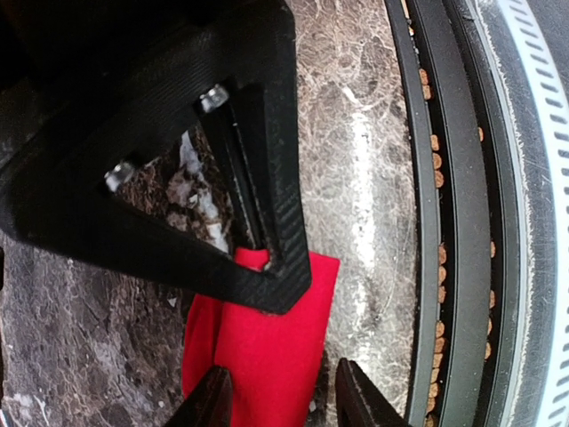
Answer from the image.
offset from gripper axis to the black edge rail seen at (418, 113) ... 6.2 centimeters to the right and 7.6 centimeters up
alignment offset from the gripper axis to the red fabric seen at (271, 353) ... 0.4 centimeters to the left and 0.9 centimeters up
fingertips to the black edge rail seen at (418, 113) along approach axis ... 7.0 centimeters
